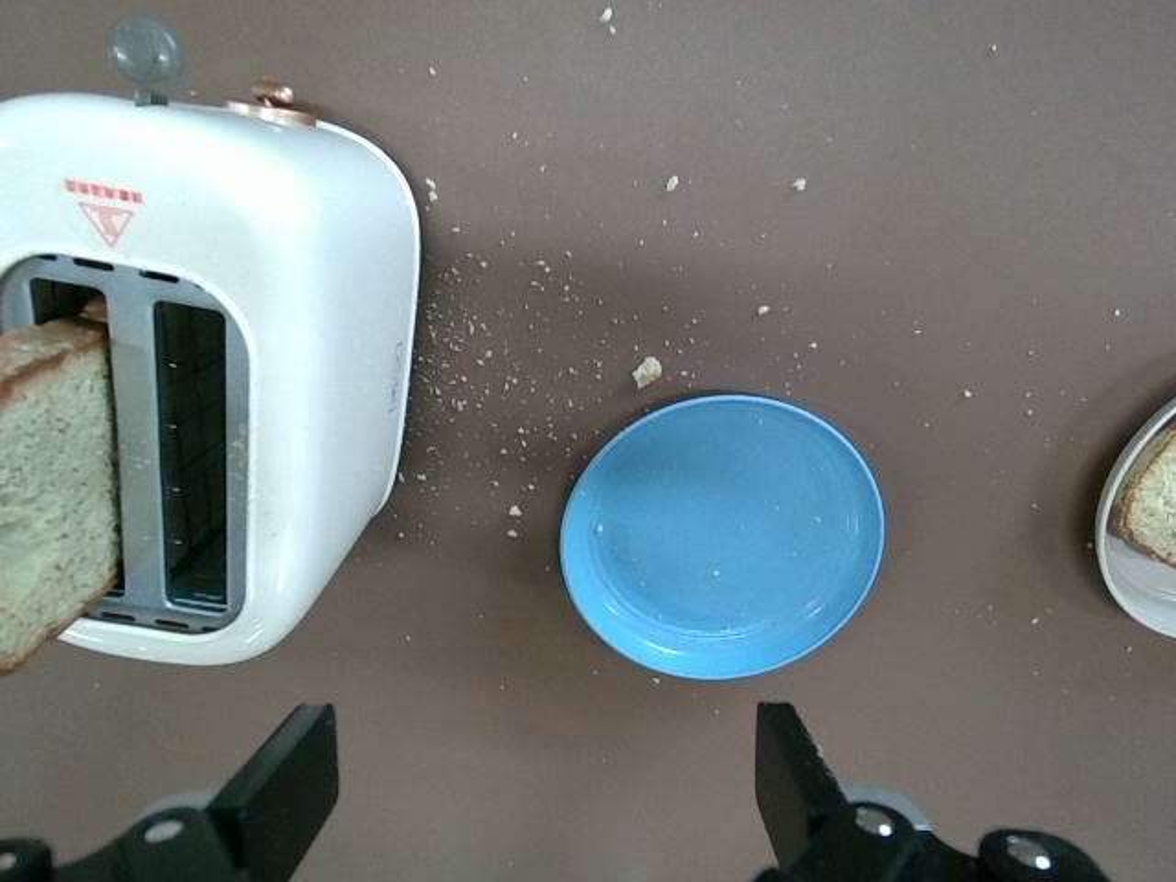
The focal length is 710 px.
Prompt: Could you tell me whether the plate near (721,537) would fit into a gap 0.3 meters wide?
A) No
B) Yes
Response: B

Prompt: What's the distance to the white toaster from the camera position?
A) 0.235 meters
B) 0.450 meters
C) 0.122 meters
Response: A

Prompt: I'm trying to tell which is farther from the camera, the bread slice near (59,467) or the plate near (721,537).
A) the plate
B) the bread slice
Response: A

